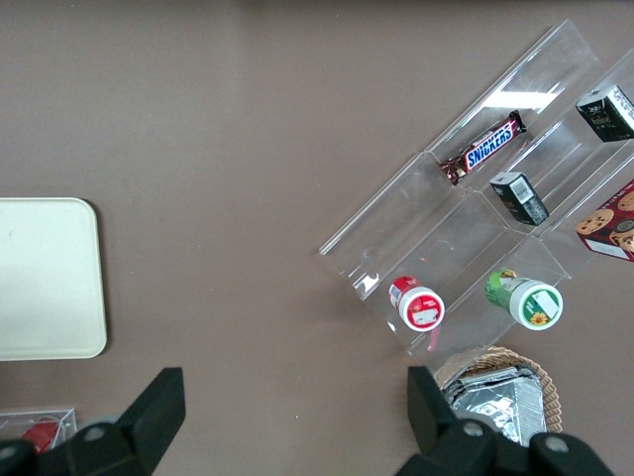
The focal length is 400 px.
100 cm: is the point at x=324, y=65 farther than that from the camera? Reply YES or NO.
NO.
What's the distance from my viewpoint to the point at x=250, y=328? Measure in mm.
628
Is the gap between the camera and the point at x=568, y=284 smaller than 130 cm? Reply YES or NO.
YES.
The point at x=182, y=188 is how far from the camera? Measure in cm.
59.4
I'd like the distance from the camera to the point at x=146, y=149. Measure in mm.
585
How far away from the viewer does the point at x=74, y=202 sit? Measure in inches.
23.0
